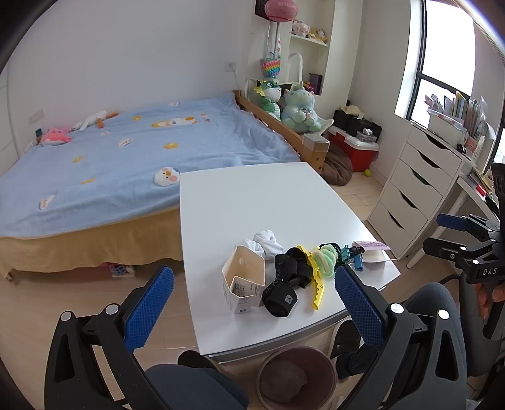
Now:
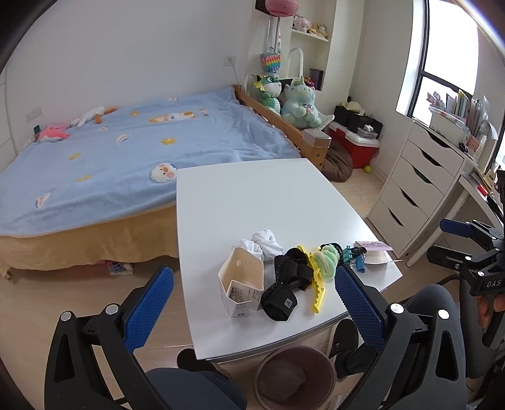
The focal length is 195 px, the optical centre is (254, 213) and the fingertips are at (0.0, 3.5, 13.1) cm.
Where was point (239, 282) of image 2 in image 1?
[241, 278]
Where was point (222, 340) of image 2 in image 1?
[225, 335]
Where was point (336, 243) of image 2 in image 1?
[334, 243]
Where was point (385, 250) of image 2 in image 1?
[383, 249]
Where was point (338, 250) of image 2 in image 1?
[336, 250]
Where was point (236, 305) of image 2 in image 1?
[239, 300]
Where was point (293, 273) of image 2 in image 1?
[293, 271]
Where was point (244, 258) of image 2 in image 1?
[246, 256]
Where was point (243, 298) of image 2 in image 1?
[245, 294]
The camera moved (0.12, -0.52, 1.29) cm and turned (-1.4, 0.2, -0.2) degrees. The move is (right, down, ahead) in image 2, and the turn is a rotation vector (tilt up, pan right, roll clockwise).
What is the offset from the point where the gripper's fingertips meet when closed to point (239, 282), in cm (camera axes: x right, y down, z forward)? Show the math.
Same point in image 1: (241, 278)
Lens distortion: small
Without the rotation = (241, 278) rotated by (1.4, -0.2, 0.2) degrees = (240, 273)
Shift in y = 273 − 282 = -9 px, too small to triangulate
Depth by eye ≈ 17.4 cm
Right of the camera ≈ -1.5 cm
Down from the camera ≈ 6.4 cm
Offset = (right, down, depth) − fingertips = (-1.5, 6.4, 17.4) − (0.0, 3.5, 13.1) = (-1.5, 2.9, 4.3) cm
Between the fingers? no
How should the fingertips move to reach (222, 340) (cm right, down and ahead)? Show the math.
Same point in image 1: (225, 335)
Lens distortion: too large to triangulate
Depth by eye ≈ 18.7 cm
Right of the camera ≈ -3.8 cm
Down from the camera ≈ 14.5 cm
Offset = (right, down, depth) − fingertips = (-3.8, 14.5, 18.7) − (0.0, 3.5, 13.1) = (-3.8, 11.0, 5.6) cm
Between the fingers? no
